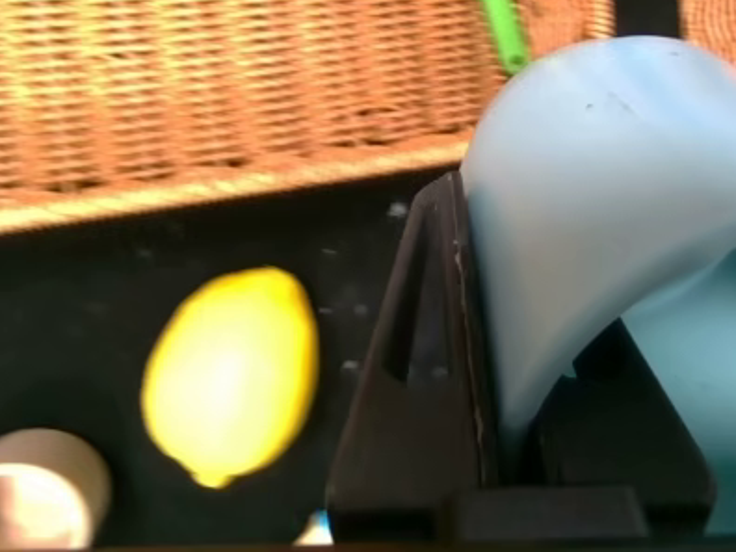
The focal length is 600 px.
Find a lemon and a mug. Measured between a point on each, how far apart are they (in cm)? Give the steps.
Lemon: pixel (235, 359), depth ≈ 23.2 cm
Mug: pixel (19, 499), depth ≈ 24.8 cm
Offset across the image ≈ 11.5 cm
Depth offset = 24.8 − 23.2 = 1.6 cm
Straight-line distance = √(offset across the image² + depth offset²) = √(11.5² + 1.6²) = 11.6 cm
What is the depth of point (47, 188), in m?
0.251
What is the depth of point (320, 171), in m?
0.220
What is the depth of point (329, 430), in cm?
29.5
